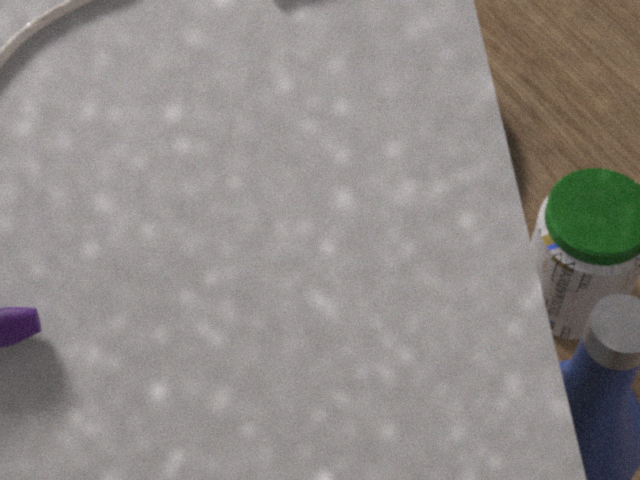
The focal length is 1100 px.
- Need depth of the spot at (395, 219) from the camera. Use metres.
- Estimated at 0.292 metres.
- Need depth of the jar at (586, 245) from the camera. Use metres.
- Estimated at 0.725 metres.
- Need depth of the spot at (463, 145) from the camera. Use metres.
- Estimated at 0.305 metres.
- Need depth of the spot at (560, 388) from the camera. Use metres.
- Estimated at 0.265 metres.
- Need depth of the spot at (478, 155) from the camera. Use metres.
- Estimated at 0.304 metres.
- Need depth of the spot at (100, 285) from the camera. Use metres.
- Estimated at 0.282 metres.
